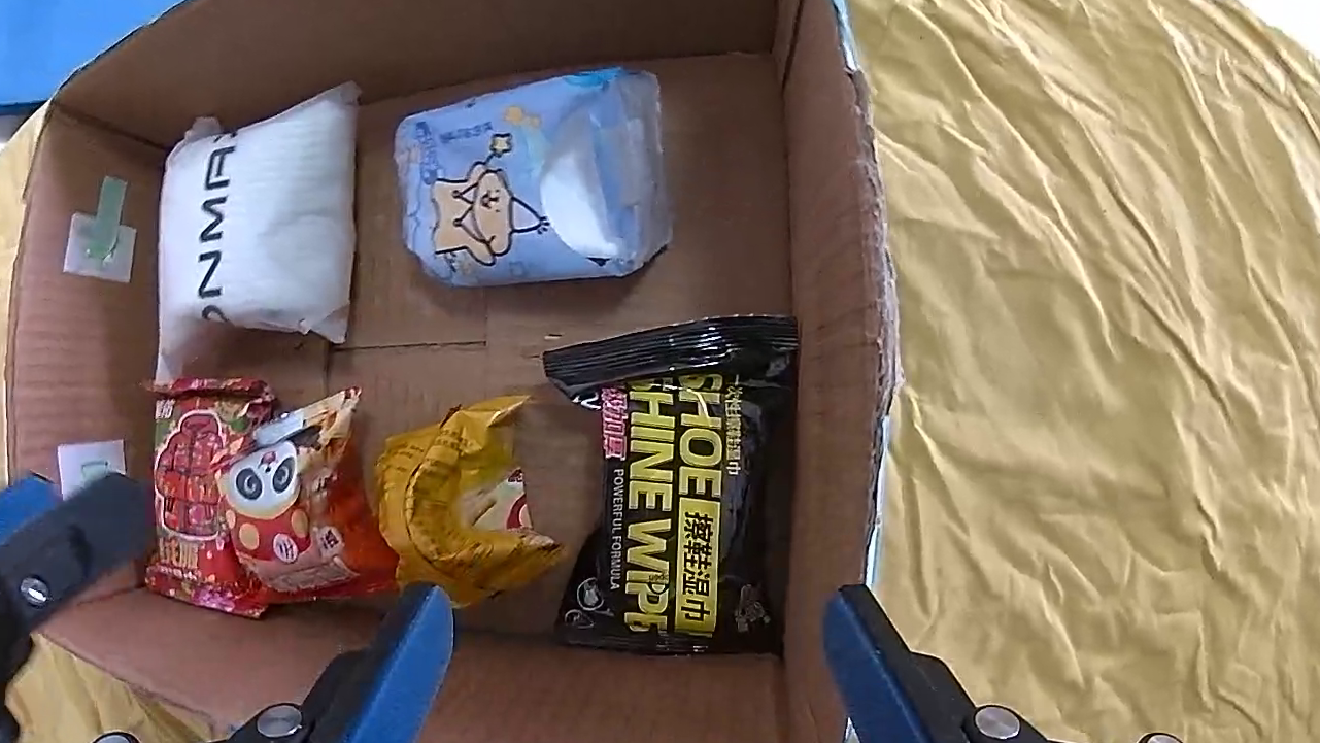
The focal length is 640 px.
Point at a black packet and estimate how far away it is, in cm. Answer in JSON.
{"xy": [694, 403], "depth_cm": 21.2}
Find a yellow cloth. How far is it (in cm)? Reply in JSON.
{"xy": [1163, 403], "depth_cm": 21.5}
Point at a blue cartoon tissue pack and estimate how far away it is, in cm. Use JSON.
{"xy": [539, 180], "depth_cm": 19.8}
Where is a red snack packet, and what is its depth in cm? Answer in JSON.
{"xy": [299, 515], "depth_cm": 21.0}
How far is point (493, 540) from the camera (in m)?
0.202
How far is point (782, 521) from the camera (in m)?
0.218
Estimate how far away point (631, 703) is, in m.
0.191
